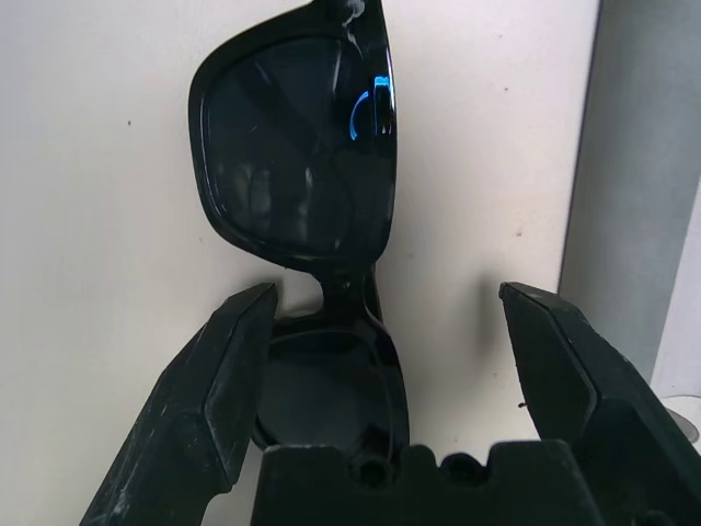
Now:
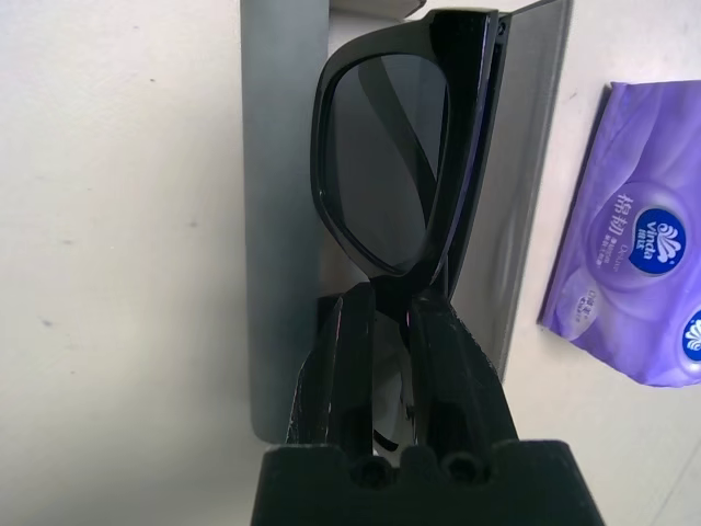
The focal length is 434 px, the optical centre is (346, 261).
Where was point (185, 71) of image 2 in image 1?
[539, 76]
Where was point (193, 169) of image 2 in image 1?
[529, 177]
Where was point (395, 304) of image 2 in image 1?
moved
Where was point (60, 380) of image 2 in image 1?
hidden
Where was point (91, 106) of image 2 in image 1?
[452, 118]
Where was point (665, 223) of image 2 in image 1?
out of view
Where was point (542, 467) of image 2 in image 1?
on the gripper
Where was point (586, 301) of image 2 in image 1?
out of view
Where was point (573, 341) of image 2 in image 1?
out of view
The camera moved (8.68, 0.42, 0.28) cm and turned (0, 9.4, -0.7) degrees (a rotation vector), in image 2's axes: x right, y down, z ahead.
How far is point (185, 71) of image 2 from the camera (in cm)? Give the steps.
In image 1: (539, 76)
Lens distortion: small
Without the rotation = (539, 76) rotated by (0, -9.4, 0.7) degrees = (461, 88)
Parallax in x = 461 - 185 = 276 px
Pixels from centre = 461 - 346 = 115 px
Depth = (focal length × move right - pixels from centre × move ahead) / parallax = (434 × 8.68 - 115 × 0.28) / 276 = (3767.12 - 32.2) / 276 = 3734.92 / 276 = 13.5 cm
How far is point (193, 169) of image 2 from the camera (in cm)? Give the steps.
In image 1: (529, 177)
Lens distortion: small
Without the rotation = (529, 177) rotated by (0, -9.4, 0.7) degrees = (451, 183)
Parallax in x = 451 - 193 = 258 px
Pixels from centre = 451 - 346 = 105 px
Depth = (focal length × move right - pixels from centre × move ahead) / parallax = (434 × 8.68 - 105 × 0.28) / 258 = (3767.12 - 29.4) / 258 = 3737.72 / 258 = 14.5 cm
